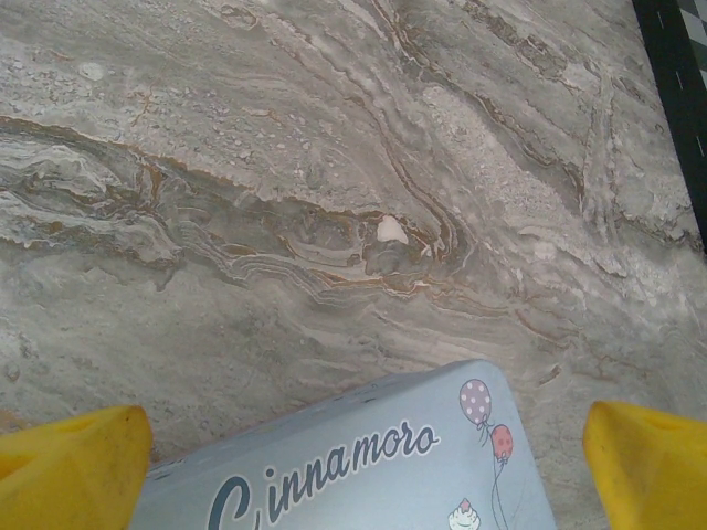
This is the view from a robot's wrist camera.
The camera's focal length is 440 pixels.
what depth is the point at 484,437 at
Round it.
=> Looks like 17 centimeters.
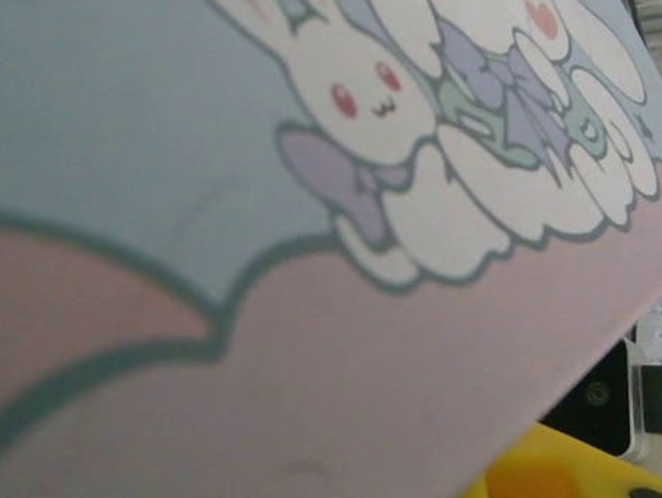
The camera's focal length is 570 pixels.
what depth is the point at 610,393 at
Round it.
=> Looks like 19 centimeters.
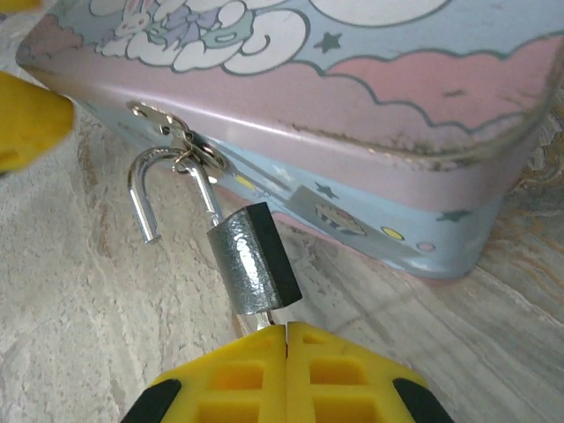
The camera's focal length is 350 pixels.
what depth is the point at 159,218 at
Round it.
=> Looks like 17 centimeters.
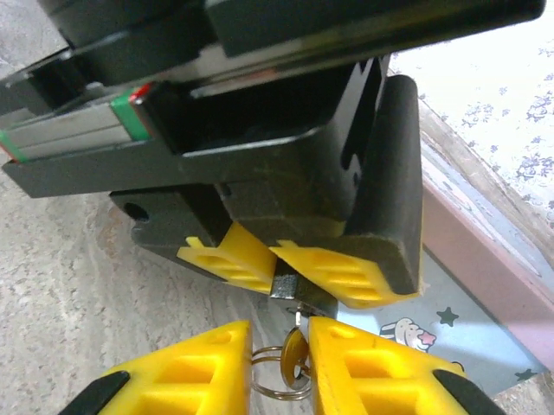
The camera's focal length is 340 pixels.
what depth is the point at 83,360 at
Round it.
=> Looks like 12 centimeters.
